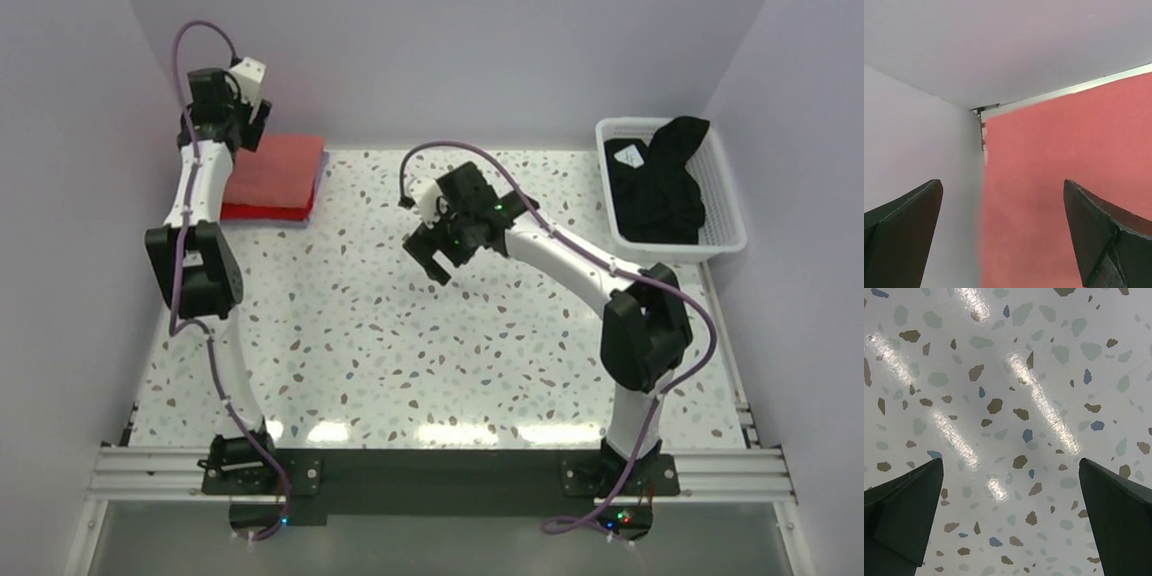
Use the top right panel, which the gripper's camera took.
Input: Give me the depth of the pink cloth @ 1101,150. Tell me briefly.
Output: Estimated at 26.1 cm.
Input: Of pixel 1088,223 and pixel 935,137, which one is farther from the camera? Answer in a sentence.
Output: It's pixel 935,137.
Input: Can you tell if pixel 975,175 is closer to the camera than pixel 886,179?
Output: nope
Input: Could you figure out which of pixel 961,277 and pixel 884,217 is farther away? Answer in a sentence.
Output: The farther one is pixel 961,277.
